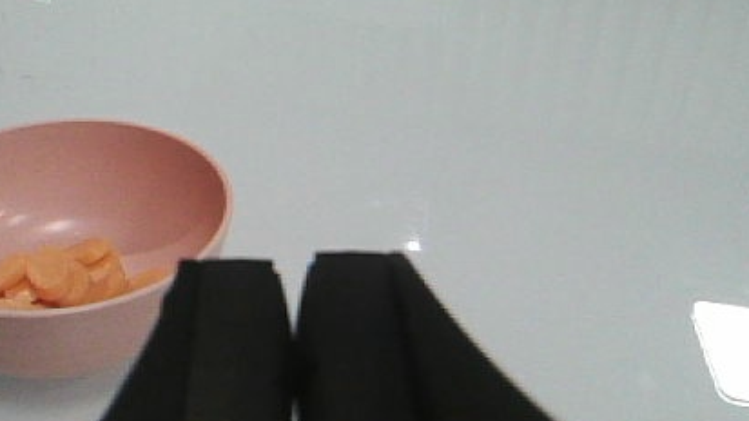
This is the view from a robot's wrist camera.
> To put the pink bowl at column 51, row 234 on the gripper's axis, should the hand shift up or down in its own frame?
down
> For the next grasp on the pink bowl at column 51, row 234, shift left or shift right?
left
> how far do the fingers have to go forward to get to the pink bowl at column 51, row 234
25.9 cm
